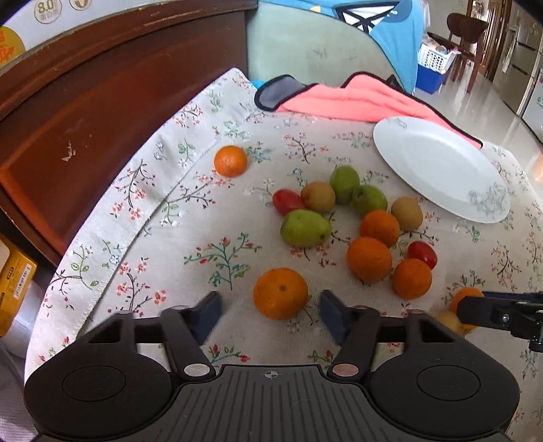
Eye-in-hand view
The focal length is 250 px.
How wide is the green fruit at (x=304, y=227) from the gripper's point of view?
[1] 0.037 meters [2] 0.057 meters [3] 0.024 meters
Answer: 1
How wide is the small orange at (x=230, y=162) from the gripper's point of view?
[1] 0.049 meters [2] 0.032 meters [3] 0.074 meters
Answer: 2
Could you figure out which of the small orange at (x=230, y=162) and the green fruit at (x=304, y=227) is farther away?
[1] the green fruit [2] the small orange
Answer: 2
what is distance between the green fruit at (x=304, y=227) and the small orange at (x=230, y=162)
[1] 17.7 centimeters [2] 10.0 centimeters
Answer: 2
